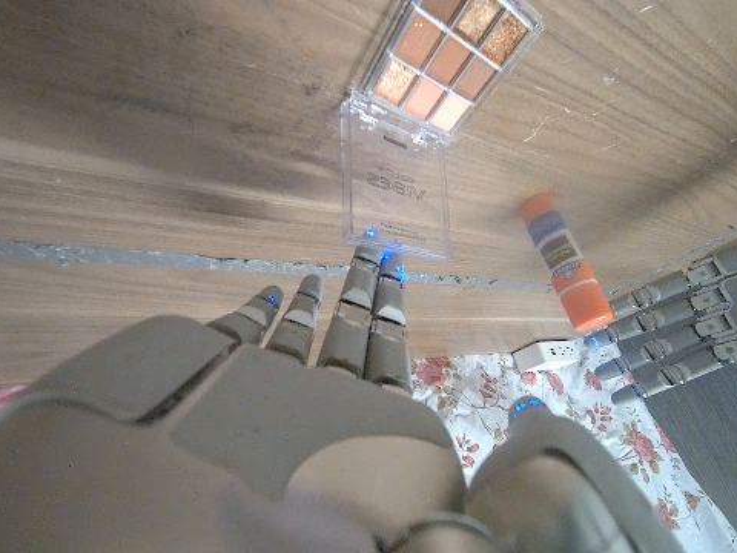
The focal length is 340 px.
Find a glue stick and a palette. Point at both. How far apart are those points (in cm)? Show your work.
Glue stick: at (571, 275), depth ≈ 25.5 cm
Palette: at (456, 40), depth ≈ 15.8 cm
Offset across the image ≈ 14.7 cm
Depth offset = 25.5 - 15.8 = 9.7 cm
Straight-line distance = √(offset across the image² + depth offset²) = √(14.7² + 9.7²) = 17.6 cm
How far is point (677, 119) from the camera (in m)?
0.24
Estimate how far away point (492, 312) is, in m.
0.52
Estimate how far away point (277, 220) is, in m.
0.24
